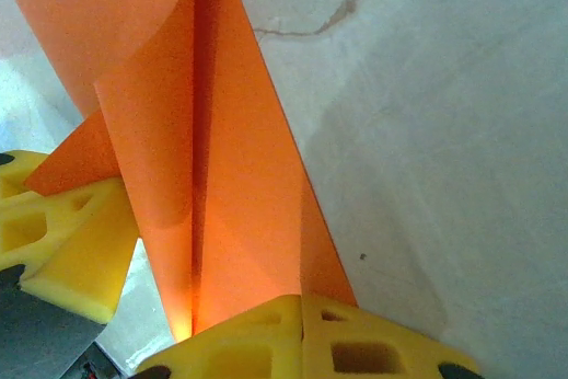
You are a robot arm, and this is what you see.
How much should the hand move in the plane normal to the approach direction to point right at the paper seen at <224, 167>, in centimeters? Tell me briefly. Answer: Move 1.7 cm to the left and 3.0 cm up.
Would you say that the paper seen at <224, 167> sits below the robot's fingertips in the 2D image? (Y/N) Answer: N.
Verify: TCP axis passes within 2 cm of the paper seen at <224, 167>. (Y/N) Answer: N
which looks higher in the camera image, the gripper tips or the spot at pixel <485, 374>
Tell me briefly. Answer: The gripper tips are higher in the camera image.
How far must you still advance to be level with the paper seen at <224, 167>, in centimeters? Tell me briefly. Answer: About 1.4 cm along the axis.
